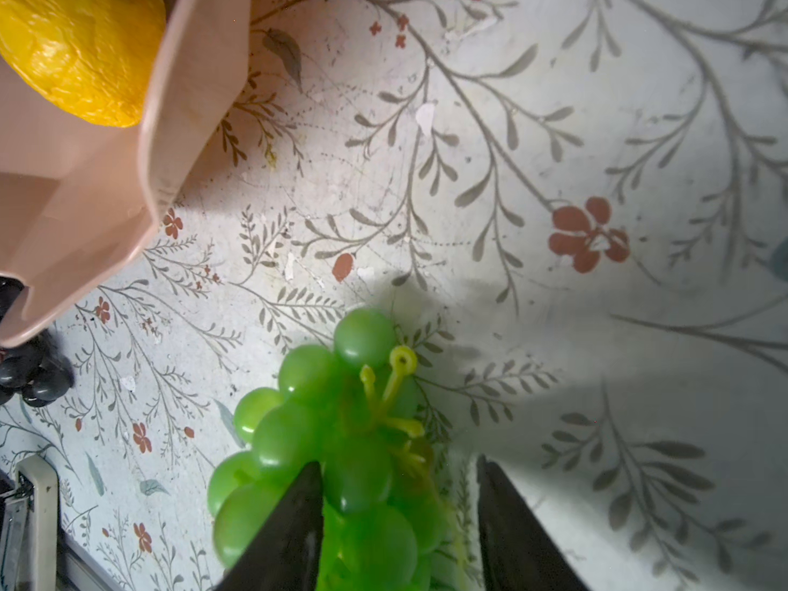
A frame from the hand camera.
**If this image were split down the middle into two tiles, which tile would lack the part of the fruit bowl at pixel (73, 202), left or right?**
Right.

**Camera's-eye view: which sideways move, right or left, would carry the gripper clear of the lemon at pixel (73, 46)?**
Right.

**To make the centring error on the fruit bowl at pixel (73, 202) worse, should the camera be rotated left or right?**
Right.

